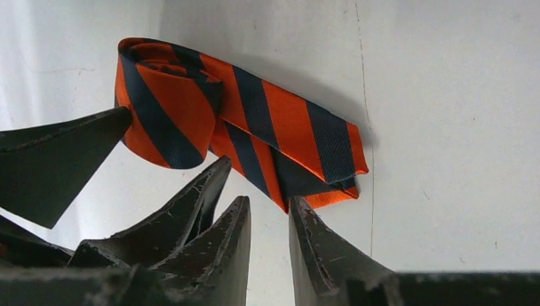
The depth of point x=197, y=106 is 21.9 cm.
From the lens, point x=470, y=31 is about 16.2 cm away.
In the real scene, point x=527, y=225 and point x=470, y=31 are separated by 8.7 cm, point to point.
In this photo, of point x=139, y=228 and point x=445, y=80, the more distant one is point x=445, y=80.
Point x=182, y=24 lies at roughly 26.7 cm from the camera.
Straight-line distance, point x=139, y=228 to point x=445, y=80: 14.4 cm.
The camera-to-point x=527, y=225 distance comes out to 16.3 cm.
